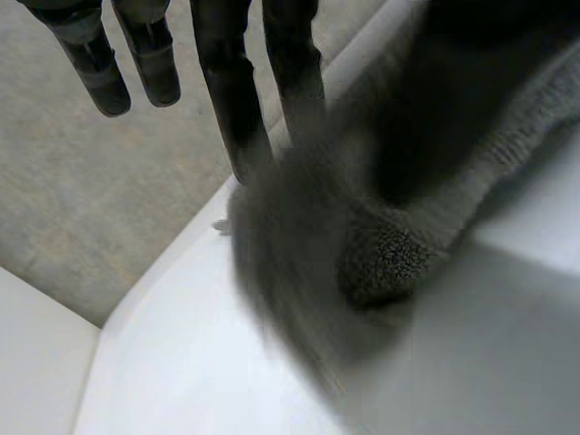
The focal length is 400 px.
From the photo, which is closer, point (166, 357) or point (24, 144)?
point (166, 357)

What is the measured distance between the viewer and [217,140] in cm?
62.5

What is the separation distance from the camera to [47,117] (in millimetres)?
545

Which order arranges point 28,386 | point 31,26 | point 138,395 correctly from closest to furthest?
1. point 138,395
2. point 28,386
3. point 31,26

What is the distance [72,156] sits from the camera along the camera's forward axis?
22.26 inches

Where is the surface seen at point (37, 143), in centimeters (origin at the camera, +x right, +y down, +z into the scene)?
(-35.4, -10.4, 54.8)

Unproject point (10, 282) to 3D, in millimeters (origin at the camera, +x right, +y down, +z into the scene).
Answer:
(-387, 91, 541)

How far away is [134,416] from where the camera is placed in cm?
32.5

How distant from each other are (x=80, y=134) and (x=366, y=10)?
1.602 ft

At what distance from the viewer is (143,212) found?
613 millimetres

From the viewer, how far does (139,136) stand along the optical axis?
0.587 metres

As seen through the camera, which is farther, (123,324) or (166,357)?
(123,324)

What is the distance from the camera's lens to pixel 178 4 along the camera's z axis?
1.852 ft

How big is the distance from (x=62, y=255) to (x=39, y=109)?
0.212 m

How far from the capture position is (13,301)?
1.676ft

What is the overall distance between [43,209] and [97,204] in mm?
73

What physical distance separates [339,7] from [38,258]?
60.7 cm

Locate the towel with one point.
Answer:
(393,255)
